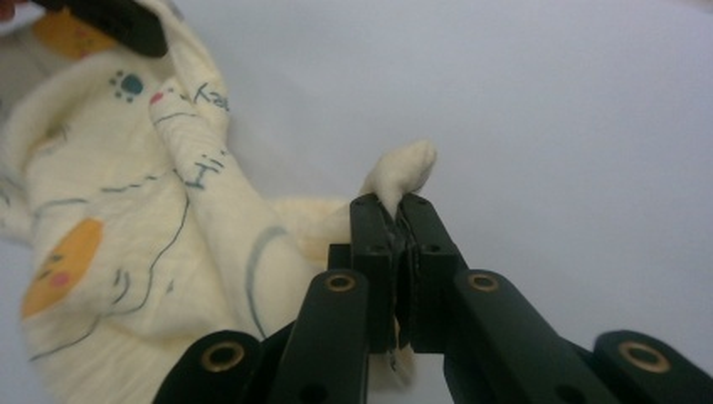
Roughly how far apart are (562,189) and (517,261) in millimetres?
46

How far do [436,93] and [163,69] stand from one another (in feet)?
0.512

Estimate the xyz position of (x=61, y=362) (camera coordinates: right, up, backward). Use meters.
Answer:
(-0.100, -0.055, -0.123)

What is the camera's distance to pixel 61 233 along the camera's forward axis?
163mm

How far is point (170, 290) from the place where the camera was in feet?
0.461

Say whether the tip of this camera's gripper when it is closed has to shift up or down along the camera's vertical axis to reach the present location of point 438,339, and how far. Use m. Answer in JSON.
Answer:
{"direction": "down", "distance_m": 0.022}

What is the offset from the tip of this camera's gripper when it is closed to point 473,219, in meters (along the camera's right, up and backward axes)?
(0.045, -0.002, -0.056)

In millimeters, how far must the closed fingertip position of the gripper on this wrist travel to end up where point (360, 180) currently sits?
72

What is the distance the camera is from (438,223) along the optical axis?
0.090 metres

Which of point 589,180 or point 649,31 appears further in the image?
point 649,31

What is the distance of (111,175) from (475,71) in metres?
0.208

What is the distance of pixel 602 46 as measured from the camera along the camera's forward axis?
0.722ft

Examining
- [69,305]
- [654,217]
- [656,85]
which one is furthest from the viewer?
[656,85]

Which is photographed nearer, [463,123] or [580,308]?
[580,308]

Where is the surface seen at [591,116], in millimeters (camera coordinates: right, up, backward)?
(125, 45, -194)

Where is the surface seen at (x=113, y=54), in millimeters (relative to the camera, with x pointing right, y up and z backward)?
(-137, 83, -205)

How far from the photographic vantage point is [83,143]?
19.5 centimetres

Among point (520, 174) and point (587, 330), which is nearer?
point (587, 330)

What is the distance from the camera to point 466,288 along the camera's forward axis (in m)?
0.068

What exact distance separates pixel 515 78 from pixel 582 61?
0.044m

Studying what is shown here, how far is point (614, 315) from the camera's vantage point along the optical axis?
0.144m

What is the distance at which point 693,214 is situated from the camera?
0.163m

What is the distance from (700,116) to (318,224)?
0.205 metres

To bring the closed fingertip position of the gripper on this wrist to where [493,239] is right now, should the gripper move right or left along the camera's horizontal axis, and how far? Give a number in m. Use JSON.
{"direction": "right", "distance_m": 0.053}

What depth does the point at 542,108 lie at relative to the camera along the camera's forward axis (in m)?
0.199

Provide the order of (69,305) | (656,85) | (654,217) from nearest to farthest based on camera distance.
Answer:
(69,305) → (654,217) → (656,85)

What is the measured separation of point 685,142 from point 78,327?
28.1 cm
